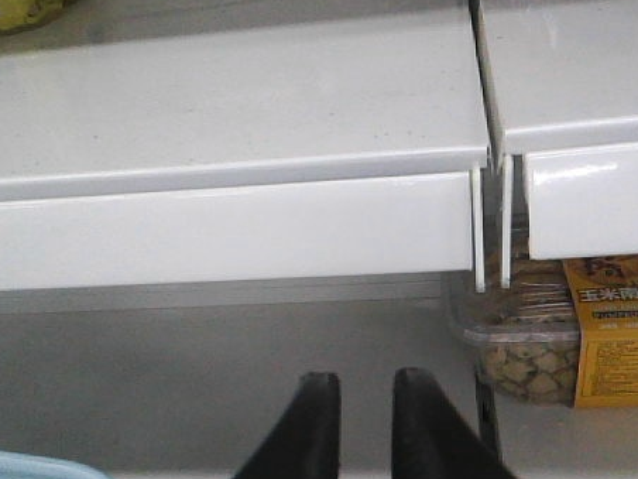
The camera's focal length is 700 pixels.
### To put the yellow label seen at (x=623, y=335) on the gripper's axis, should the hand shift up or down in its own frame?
down

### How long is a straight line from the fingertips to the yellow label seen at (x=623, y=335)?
359 mm

